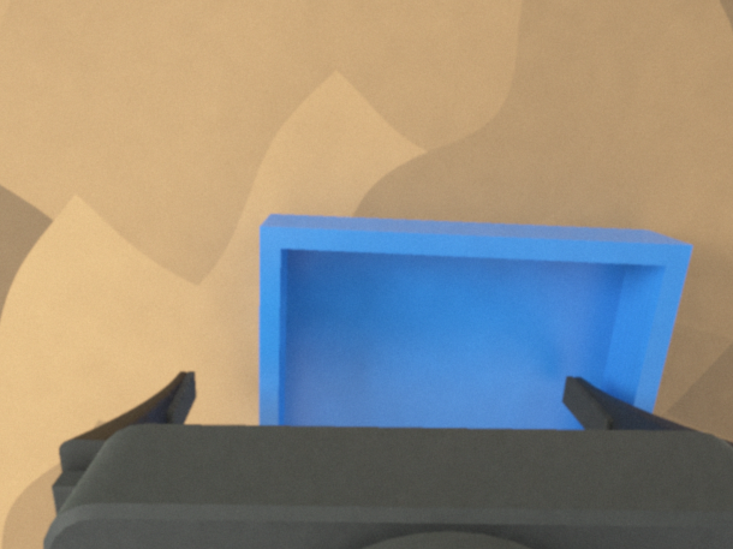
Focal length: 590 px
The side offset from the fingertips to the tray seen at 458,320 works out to 2.3 centimeters to the right.
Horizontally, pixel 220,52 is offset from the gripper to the left.
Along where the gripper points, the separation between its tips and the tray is 0.9 centimeters.
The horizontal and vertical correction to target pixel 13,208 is 10.5 centimeters to the left and 4.8 centimeters up.
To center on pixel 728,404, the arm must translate right.
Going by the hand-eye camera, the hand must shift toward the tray up.
